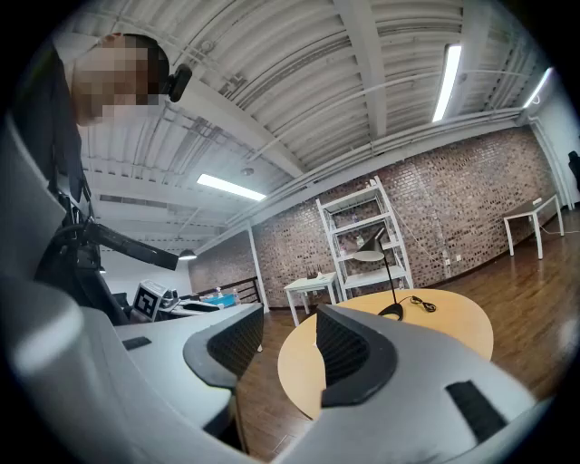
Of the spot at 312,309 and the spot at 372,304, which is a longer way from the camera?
The spot at 312,309.
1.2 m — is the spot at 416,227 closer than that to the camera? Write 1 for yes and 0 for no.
0
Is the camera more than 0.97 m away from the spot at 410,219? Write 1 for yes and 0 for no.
1
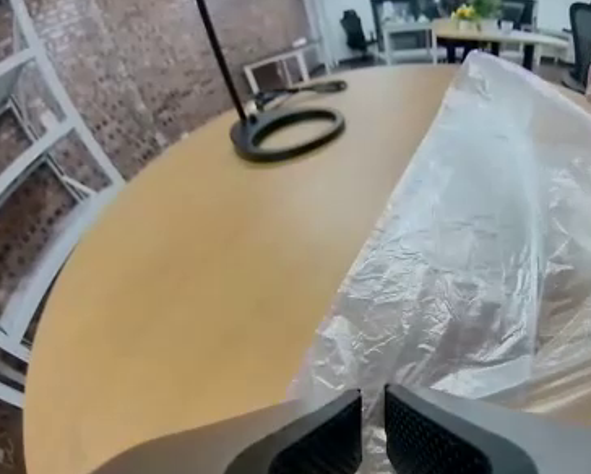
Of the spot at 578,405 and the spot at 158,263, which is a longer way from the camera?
The spot at 158,263.
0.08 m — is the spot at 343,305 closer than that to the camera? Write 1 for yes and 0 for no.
0
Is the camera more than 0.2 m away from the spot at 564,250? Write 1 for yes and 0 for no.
0
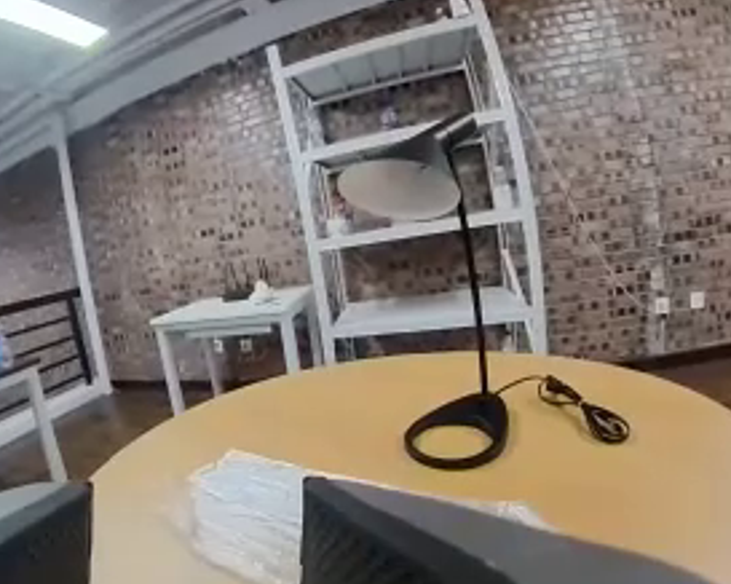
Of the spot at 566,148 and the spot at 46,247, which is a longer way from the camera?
The spot at 46,247.
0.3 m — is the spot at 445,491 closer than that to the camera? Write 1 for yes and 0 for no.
0
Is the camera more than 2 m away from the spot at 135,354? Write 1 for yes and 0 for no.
1
